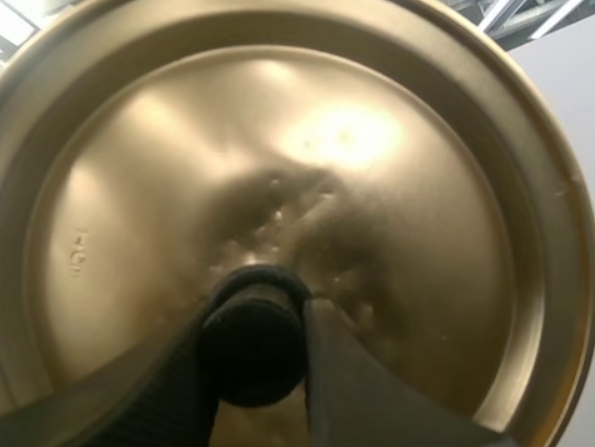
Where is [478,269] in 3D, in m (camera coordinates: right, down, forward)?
(0.056, 0.014, 0.150)

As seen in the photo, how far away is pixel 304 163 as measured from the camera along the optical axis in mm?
147

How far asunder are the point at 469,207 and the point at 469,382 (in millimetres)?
56

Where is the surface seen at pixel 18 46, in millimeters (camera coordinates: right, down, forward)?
(-1110, -703, 1950)

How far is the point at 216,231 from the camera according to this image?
149 millimetres

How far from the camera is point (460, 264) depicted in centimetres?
14.9

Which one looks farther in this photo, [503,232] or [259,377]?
[503,232]

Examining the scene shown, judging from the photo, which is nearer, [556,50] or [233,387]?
[233,387]

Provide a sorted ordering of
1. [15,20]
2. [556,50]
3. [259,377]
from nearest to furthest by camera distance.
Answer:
[259,377]
[556,50]
[15,20]

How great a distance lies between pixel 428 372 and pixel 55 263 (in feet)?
0.39

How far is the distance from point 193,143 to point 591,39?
20.66 inches

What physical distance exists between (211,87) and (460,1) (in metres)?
5.28

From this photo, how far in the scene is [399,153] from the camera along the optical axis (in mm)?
148

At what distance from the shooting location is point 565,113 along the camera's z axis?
19.57 inches

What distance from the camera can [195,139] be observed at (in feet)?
0.48

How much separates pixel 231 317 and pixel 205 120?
0.07m

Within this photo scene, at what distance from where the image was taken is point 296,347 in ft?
0.36

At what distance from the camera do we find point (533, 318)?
14.7cm

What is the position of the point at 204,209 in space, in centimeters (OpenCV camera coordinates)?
(-2.8, -0.4, 14.8)

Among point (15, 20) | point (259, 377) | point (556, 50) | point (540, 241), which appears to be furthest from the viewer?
point (15, 20)

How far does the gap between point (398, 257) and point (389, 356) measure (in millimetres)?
31

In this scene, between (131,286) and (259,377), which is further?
(131,286)

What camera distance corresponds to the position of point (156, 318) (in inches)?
5.96
